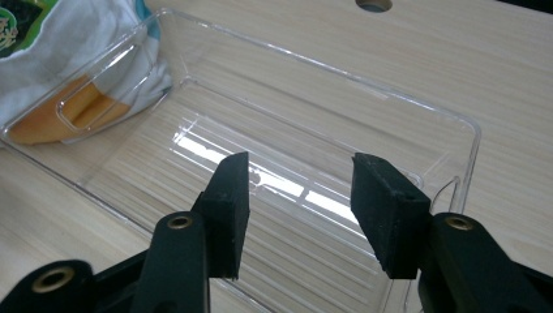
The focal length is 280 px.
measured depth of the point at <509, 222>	0.22 m
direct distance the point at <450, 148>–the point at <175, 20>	0.35 m
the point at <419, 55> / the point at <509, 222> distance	0.20 m
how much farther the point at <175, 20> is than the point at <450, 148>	0.10 m
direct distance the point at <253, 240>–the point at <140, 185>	0.11 m
